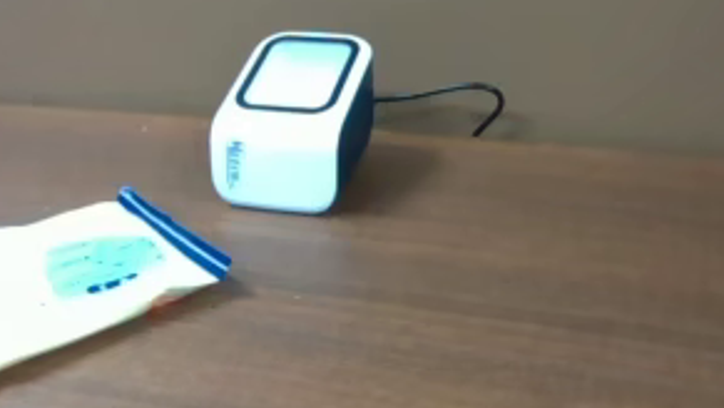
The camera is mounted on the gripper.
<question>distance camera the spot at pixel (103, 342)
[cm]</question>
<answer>It's about 42.9 cm away.</answer>
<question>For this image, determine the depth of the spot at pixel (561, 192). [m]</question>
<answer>The depth is 0.542 m.</answer>
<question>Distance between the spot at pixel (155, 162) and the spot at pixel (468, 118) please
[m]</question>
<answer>About 0.244 m, straight-line.</answer>
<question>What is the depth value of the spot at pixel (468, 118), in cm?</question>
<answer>It's roughly 63.7 cm from the lens.</answer>
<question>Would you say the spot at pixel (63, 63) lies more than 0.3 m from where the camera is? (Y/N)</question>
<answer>Y</answer>
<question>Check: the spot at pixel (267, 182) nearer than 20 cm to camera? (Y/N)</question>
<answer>N</answer>
